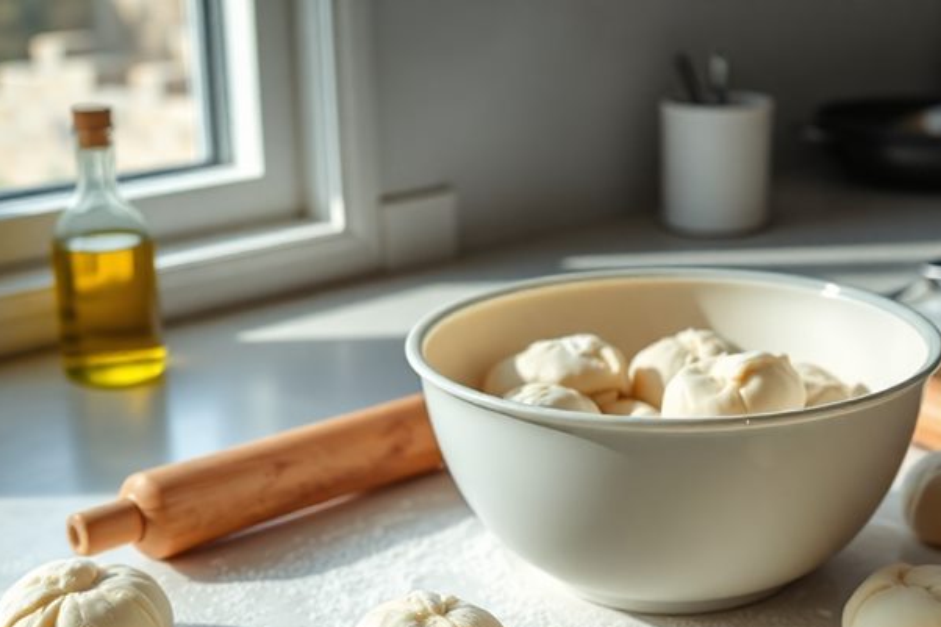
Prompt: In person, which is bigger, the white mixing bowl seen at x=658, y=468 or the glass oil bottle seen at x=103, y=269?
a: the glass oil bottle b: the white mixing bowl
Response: b

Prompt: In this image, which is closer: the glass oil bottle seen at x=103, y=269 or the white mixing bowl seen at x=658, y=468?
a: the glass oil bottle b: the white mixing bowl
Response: b

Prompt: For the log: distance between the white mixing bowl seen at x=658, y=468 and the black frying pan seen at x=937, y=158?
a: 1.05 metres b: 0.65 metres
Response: a

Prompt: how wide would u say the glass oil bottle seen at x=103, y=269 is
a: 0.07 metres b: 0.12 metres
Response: a

